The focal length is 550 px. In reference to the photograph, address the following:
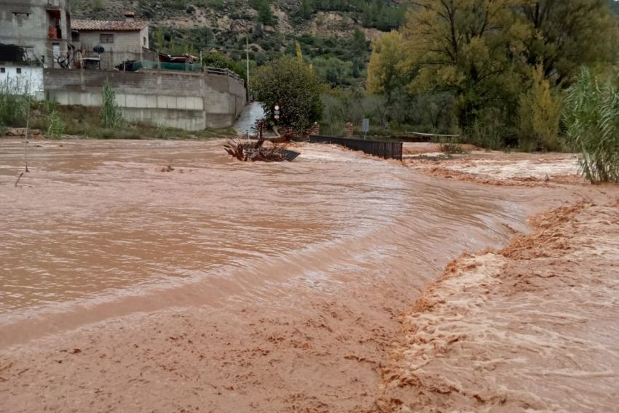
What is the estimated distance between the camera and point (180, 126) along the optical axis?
35344mm

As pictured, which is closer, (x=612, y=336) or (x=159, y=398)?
(x=159, y=398)

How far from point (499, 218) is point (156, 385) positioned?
7104 millimetres

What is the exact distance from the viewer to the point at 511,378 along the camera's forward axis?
346 cm

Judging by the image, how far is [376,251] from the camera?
19.5ft

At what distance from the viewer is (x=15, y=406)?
8.80ft

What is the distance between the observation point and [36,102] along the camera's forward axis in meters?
32.5

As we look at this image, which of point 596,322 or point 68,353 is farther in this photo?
point 596,322

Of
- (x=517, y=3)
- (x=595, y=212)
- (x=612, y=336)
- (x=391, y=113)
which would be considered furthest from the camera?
(x=391, y=113)

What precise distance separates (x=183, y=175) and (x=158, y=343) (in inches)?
357

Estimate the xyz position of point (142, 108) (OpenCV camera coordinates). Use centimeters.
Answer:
(-1047, -613, 3475)

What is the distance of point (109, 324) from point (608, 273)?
4866 millimetres

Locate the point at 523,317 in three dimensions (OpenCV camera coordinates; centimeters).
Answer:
(174, 90, 450)

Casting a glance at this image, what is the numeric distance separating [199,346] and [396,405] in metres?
1.24

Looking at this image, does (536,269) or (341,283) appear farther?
(536,269)

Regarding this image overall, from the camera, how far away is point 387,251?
5969 mm

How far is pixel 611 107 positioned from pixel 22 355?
12.8m

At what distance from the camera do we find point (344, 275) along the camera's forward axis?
5043 millimetres

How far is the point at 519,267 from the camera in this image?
6.02 metres

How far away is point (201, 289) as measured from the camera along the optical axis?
4.21m

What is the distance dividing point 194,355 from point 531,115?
29833mm

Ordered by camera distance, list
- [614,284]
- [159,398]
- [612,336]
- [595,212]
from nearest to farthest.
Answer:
1. [159,398]
2. [612,336]
3. [614,284]
4. [595,212]

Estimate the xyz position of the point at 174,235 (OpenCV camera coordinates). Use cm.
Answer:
(-144, 31, 592)
